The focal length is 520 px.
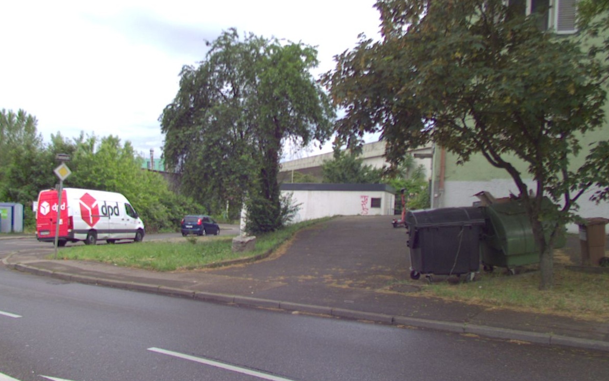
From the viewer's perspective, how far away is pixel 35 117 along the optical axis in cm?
4024

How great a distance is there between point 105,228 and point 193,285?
14698mm

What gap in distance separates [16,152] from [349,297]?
33684mm

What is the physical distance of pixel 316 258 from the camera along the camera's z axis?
44.5ft

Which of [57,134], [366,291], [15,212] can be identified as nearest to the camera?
[366,291]

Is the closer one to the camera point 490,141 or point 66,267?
point 490,141

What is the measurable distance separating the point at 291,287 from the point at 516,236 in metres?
4.29

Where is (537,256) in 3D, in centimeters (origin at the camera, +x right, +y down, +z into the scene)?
(439, 126, 1082)

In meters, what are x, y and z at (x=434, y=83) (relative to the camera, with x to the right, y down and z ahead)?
(1.78, -1.46, 7.78)

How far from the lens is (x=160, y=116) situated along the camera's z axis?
1792 centimetres

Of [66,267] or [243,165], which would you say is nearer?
[66,267]

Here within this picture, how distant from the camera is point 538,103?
8870 millimetres

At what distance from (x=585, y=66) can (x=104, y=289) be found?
374 inches

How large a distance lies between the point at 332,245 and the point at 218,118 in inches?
206

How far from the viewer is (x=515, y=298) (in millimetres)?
9095

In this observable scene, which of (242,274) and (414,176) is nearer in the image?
(242,274)

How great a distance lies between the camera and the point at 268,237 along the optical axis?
58.3ft

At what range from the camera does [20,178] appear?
34.5 metres

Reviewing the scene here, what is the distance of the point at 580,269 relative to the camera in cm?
1086

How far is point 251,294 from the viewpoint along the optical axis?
977 centimetres

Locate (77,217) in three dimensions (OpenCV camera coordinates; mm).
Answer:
(-9970, 1109, 21712)

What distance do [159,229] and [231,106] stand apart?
30572mm

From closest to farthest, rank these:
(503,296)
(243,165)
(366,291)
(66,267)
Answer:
(503,296), (366,291), (66,267), (243,165)
